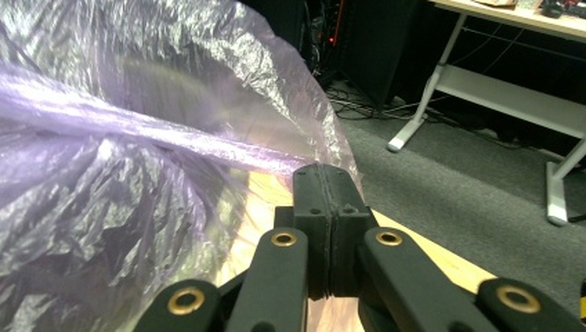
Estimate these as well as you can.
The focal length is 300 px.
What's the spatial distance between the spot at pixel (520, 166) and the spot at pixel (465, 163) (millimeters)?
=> ~323 millimeters
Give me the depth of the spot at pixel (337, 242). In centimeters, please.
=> ~7.8 centimeters
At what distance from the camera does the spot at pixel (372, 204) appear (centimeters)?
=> ~129.6 centimeters
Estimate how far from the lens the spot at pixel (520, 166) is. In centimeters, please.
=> ~160.8 centimeters
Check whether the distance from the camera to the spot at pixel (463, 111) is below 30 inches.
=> No
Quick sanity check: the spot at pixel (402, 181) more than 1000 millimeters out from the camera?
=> Yes
